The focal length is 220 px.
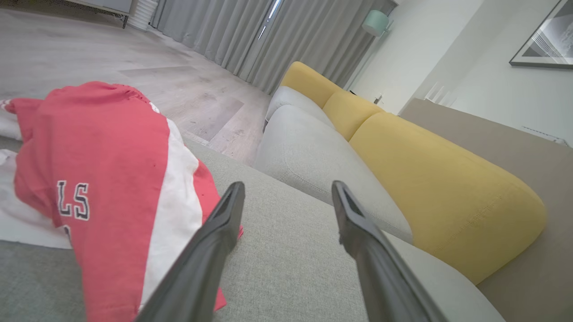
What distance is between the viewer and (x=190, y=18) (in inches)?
117.09

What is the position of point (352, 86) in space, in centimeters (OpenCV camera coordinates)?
(92.9, -118.1, 306.6)

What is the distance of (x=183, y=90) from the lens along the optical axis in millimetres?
1646

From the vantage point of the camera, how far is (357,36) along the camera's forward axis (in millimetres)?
3145

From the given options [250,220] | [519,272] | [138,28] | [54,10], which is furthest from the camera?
[138,28]

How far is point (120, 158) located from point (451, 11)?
2.560m

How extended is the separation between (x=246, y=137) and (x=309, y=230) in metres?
1.292

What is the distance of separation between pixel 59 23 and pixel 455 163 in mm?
2508

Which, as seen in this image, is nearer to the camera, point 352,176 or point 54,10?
point 352,176

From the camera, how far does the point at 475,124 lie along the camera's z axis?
1139mm

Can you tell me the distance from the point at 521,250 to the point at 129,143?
111.7 cm

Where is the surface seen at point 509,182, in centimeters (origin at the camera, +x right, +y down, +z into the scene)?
(69.3, 3.7, 65.2)

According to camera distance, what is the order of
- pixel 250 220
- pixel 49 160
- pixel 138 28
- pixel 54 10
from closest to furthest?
1. pixel 49 160
2. pixel 250 220
3. pixel 54 10
4. pixel 138 28

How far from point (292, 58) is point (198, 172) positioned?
11.299ft

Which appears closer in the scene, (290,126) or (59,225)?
(59,225)

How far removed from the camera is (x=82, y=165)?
0.470ft

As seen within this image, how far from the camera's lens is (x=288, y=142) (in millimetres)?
808

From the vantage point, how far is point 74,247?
12.7cm

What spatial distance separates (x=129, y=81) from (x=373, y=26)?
272.2 cm

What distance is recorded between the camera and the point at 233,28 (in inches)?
120.57

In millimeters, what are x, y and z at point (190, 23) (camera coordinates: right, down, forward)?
(-1349, -2063, 3001)

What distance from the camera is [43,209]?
0.471 feet

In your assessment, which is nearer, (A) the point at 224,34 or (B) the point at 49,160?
(B) the point at 49,160
